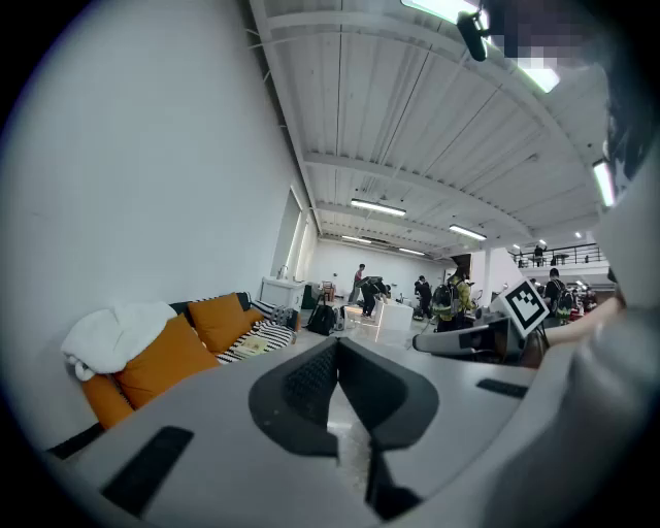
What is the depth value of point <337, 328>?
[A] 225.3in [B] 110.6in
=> B
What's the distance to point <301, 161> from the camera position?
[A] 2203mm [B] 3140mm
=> A
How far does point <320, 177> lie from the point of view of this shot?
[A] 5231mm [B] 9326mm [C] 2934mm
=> C
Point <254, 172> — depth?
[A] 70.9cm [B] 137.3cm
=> B
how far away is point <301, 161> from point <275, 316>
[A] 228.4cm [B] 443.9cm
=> A
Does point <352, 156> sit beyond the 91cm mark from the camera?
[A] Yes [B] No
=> A
